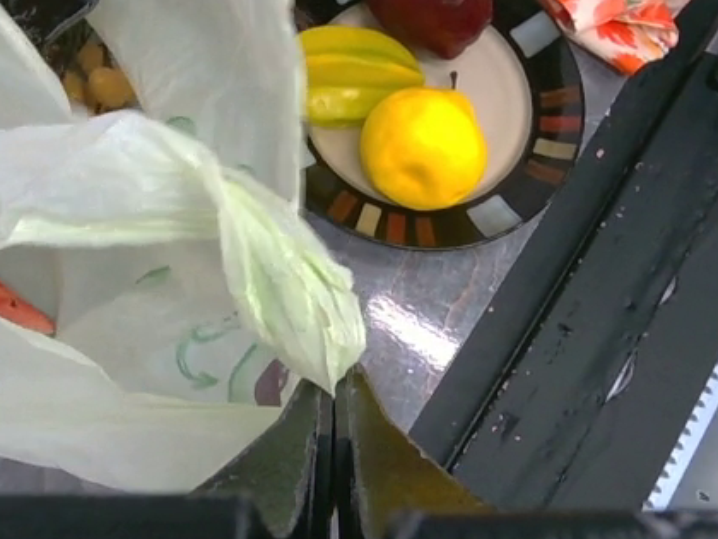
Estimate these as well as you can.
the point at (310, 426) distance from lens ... 0.11 m
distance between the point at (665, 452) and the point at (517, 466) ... 0.10 m
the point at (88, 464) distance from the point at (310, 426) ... 0.12 m
